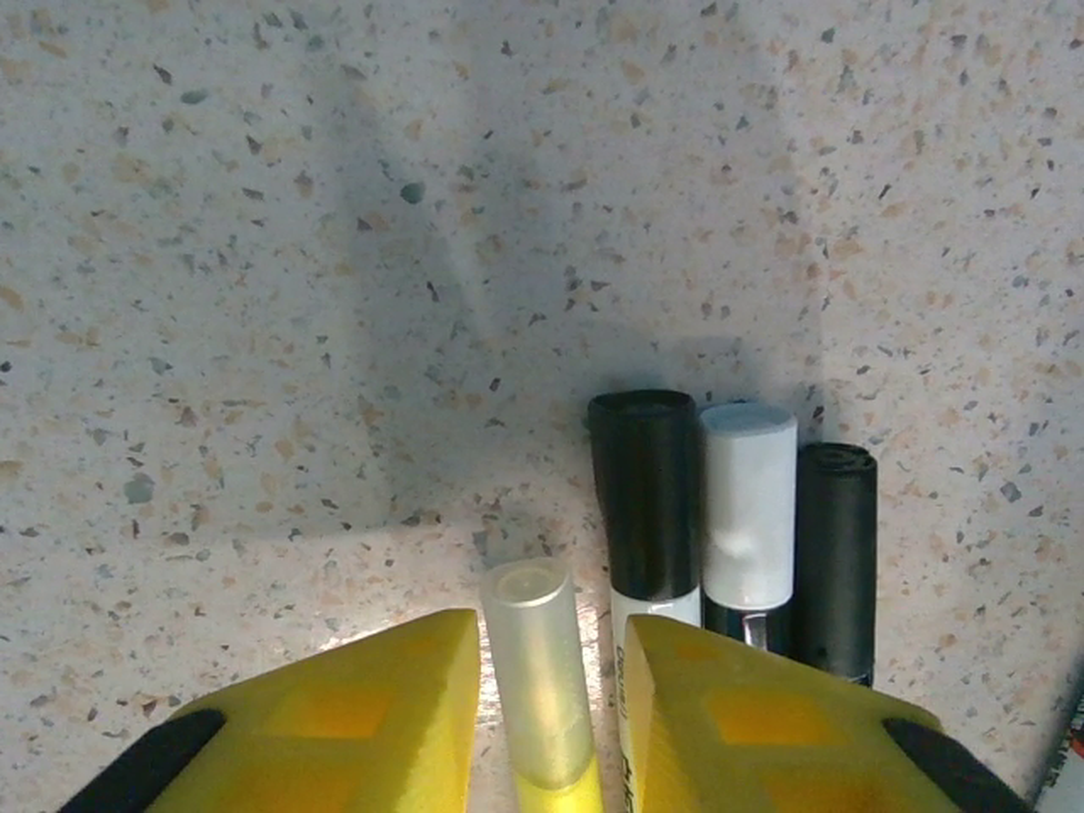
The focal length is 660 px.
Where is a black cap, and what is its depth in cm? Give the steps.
Pixel: (646, 458)
Edge pixels: (640, 390), (655, 599)
Apparent size = √((655 − 640)² + (599 − 390)²) = 210 px
True size ≈ 3.3 cm
Distance = focal length × true size / apparent size = 660 × 3.3 / 210 = 10.4 cm
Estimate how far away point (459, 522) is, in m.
0.111
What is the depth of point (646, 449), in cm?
9.8
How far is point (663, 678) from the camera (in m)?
0.070
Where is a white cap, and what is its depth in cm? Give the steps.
Pixel: (751, 439)
Edge pixels: (748, 403), (748, 610)
Apparent size = 610 − 403 = 207 px
True size ≈ 3.3 cm
Distance = focal length × true size / apparent size = 660 × 3.3 / 207 = 10.5 cm
